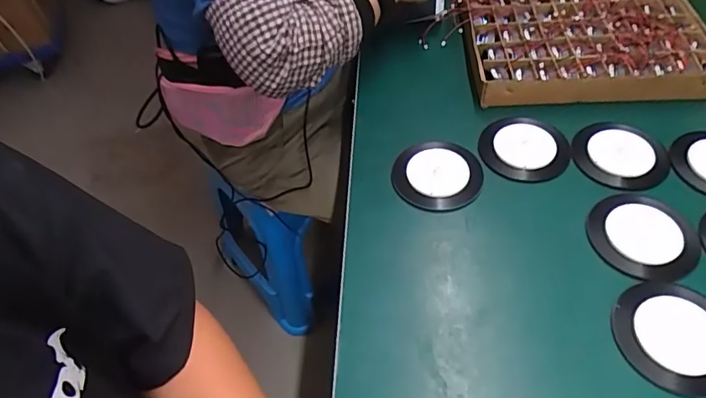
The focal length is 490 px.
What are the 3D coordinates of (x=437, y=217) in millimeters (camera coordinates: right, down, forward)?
(91, 20, 523)

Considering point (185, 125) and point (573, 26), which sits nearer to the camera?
point (573, 26)

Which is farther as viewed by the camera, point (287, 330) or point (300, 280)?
point (287, 330)

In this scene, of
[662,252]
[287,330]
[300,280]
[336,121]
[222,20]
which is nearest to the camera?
[662,252]

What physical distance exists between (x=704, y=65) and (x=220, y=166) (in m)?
0.717

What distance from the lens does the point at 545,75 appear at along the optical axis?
59.6 centimetres

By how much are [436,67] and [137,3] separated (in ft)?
6.945

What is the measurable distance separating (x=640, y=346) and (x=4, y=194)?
47.2 cm

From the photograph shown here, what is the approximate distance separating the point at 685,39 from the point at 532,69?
207 millimetres

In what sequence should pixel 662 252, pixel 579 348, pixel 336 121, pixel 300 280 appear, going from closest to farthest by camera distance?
pixel 579 348 < pixel 662 252 < pixel 336 121 < pixel 300 280

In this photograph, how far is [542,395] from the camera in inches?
15.81

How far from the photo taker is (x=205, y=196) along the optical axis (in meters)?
1.930

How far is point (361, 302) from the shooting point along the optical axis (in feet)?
1.557

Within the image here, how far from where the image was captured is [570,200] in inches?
20.29

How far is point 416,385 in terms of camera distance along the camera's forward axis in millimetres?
414

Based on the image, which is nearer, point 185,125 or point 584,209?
point 584,209

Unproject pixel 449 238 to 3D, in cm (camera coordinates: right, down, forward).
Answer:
(10.0, 4.1, 50.1)

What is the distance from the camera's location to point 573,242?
485 mm

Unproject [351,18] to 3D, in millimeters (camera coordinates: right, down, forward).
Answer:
(-1, -214, 576)

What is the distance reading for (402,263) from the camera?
19.46 inches

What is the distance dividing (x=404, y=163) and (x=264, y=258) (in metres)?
0.588

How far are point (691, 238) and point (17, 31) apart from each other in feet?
6.807

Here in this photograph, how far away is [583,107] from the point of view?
61.1 centimetres
